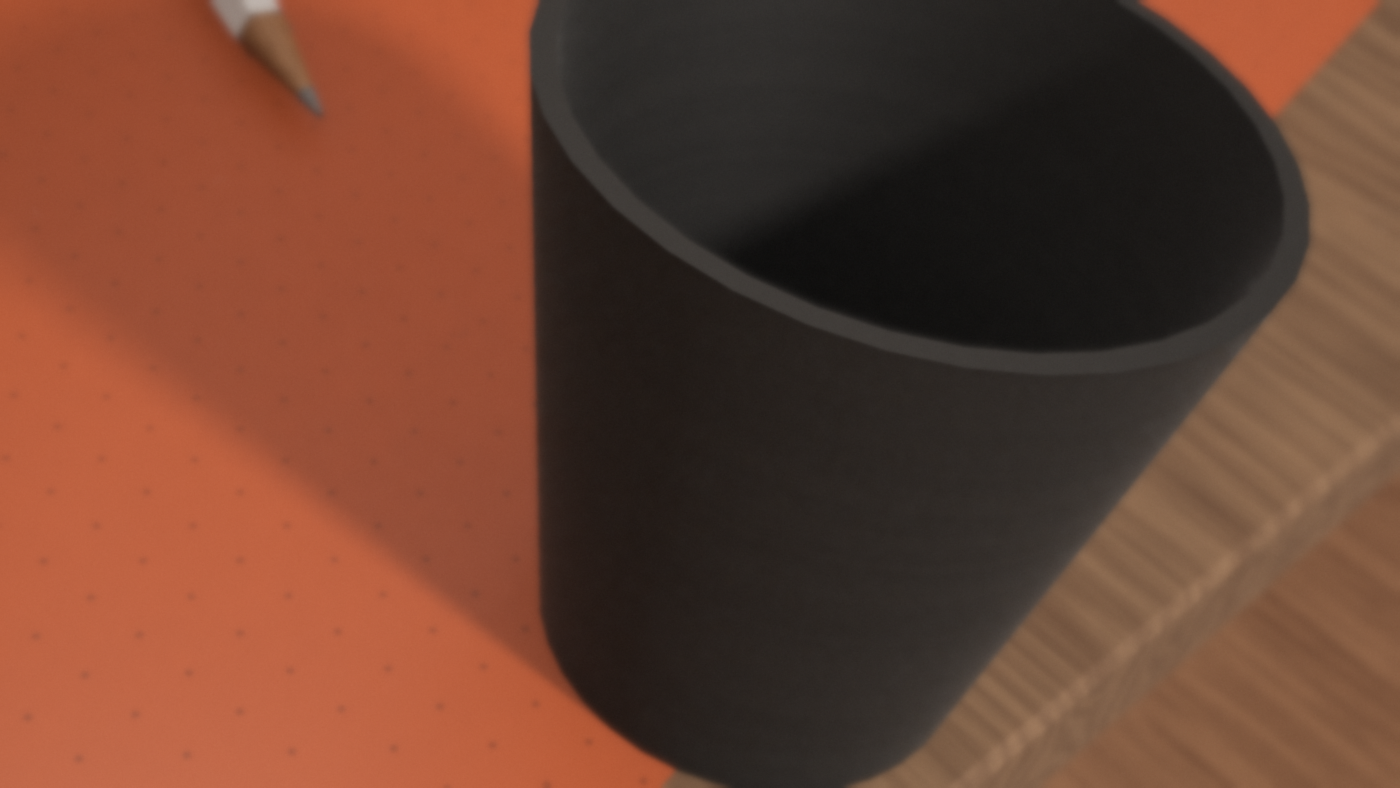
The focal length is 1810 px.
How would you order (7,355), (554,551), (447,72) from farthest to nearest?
(447,72) → (7,355) → (554,551)

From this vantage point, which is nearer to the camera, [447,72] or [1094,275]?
[1094,275]

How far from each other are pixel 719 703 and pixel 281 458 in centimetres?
7.9

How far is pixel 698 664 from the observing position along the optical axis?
21.2cm

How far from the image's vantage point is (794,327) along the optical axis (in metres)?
0.17

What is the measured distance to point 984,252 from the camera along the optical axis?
0.24 meters

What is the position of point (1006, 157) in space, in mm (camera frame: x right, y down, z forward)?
(40, -31, 237)

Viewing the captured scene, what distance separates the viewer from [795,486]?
0.18 metres

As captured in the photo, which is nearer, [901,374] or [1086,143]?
[901,374]

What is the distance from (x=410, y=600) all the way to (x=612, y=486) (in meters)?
0.06

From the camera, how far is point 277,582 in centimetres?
24.1

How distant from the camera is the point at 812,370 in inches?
6.64

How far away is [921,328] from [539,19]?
84 millimetres

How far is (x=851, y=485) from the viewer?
18.0 centimetres

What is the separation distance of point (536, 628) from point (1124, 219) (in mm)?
94

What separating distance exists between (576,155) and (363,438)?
9.9 centimetres

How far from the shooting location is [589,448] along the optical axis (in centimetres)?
20.0

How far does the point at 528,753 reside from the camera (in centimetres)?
22.9

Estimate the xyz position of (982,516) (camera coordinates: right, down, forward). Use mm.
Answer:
(29, 13, 184)

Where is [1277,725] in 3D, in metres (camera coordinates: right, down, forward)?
(0.418, 0.240, 1.306)

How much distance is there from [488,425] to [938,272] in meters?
0.07

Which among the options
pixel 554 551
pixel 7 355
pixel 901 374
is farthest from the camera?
pixel 7 355
